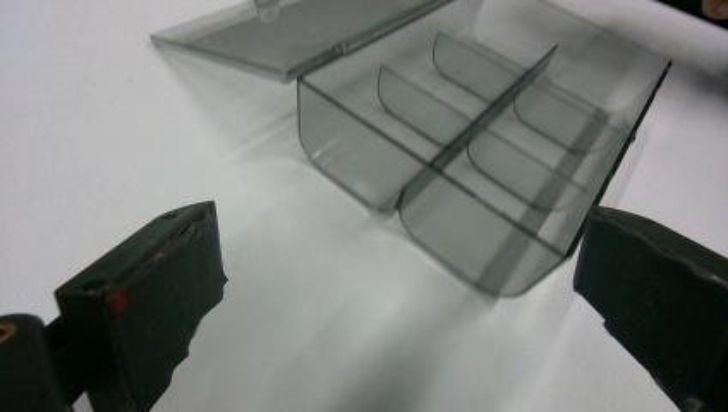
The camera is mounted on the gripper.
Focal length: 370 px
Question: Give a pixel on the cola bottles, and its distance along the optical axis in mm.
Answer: I don't see the cola bottles anywhere in the frame.

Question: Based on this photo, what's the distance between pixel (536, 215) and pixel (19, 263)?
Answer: 221 mm

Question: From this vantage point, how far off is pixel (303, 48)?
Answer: 245 mm

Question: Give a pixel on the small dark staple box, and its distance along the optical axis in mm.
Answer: This image doesn't seem to have a small dark staple box in it.

